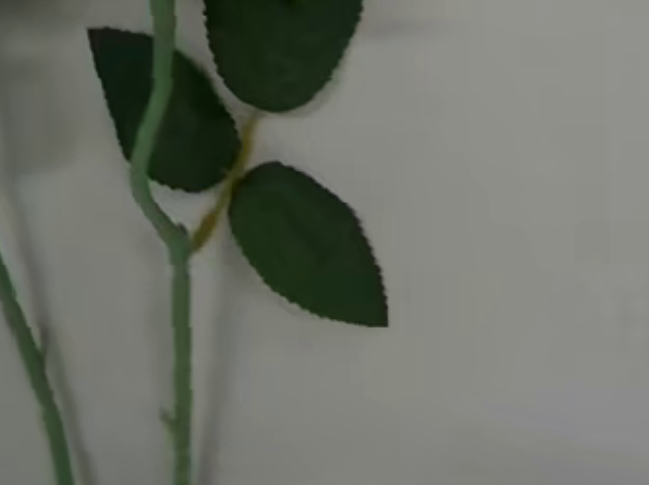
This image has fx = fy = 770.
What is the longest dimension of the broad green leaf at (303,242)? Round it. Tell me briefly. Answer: Best guess, 0.06 m.
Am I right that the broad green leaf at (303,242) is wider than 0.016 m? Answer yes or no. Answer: yes
